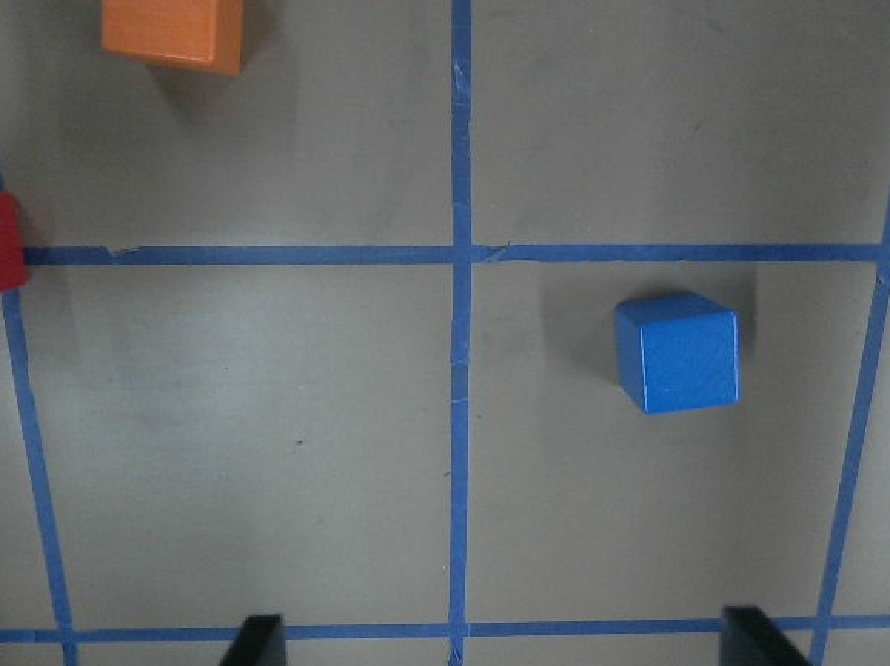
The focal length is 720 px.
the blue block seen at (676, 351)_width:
6.7 centimeters
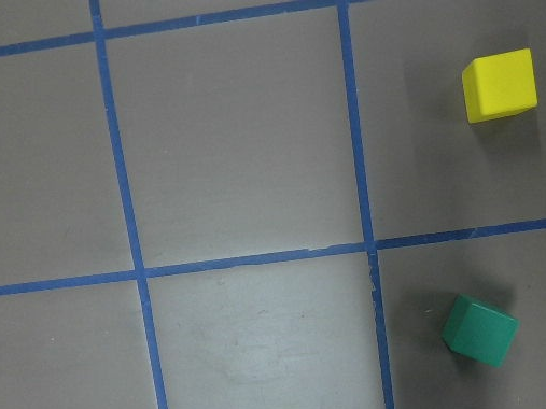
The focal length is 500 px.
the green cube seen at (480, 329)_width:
6.3 centimeters
